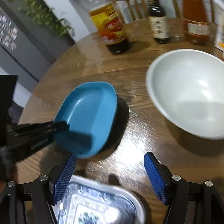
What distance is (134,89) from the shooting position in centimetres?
21.6

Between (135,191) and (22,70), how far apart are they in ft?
5.072

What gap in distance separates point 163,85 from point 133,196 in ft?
0.491

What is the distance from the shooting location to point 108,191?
0.436 ft

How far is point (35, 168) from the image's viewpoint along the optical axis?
0.694 feet

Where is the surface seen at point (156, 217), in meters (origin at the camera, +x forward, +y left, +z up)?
(0.101, -0.058, -0.132)

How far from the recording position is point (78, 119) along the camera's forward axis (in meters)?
0.220

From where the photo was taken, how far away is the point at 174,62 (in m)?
0.158

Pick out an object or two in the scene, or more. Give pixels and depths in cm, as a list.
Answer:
- patterned blue-and-white dish [98, 213]: 12.5 cm
- large white bowl [198, 94]: 15.5 cm

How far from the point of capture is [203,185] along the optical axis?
58mm

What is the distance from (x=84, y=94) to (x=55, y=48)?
109.5cm

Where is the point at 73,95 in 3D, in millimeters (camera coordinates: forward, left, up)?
(238, 78, 35)

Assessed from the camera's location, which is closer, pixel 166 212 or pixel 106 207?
pixel 166 212

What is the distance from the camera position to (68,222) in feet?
0.410

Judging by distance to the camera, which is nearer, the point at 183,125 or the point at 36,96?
the point at 183,125

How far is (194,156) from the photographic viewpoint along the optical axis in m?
0.125

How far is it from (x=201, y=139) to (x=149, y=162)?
96 millimetres

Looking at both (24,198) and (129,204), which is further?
(129,204)
